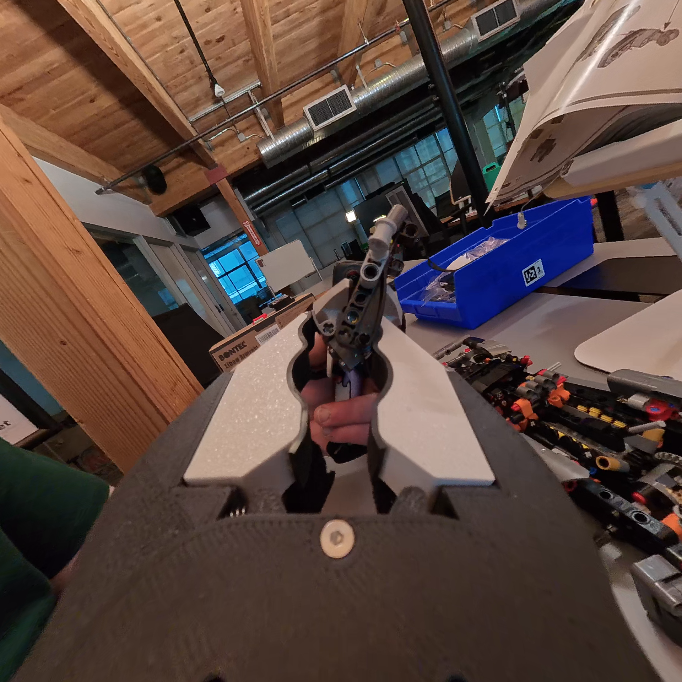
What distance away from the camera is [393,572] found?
0.04m

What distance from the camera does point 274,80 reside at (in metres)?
3.52

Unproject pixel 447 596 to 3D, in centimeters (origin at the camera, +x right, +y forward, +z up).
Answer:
(1.6, 4.3, -3.8)

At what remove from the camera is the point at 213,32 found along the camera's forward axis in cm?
292.5

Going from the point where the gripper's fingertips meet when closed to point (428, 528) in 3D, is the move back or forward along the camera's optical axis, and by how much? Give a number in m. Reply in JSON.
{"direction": "back", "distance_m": 0.102}

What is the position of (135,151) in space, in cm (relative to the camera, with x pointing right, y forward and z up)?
(-277.9, 386.9, 255.8)

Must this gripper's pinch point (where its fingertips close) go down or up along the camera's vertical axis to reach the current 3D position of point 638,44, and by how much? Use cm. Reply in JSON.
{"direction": "up", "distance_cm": 16.7}

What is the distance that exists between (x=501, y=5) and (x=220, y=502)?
6483 mm

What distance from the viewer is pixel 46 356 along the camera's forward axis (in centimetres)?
55.0

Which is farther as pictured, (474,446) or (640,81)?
(640,81)

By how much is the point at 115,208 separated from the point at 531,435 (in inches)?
192.70

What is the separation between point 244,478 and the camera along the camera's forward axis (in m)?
0.06

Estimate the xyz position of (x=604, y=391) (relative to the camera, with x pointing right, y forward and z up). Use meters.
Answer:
(0.210, 0.228, -0.040)

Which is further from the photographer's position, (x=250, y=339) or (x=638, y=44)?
(x=250, y=339)

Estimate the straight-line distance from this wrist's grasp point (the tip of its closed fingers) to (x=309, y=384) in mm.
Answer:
101

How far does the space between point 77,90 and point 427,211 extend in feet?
11.55

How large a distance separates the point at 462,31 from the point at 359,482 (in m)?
6.05

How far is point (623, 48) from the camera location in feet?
0.59

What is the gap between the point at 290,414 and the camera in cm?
7.8

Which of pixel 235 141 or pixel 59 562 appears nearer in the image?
pixel 59 562

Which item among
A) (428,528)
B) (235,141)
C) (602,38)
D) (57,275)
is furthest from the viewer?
(235,141)

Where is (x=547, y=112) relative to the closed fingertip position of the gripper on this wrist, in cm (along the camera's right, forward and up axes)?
(15.8, 6.7, 16.0)

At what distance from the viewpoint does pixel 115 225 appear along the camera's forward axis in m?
3.45

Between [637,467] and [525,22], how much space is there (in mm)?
6719

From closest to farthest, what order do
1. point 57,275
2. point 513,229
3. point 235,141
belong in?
point 57,275 < point 513,229 < point 235,141

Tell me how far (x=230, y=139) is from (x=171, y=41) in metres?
1.71

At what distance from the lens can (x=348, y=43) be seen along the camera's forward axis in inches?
151.73
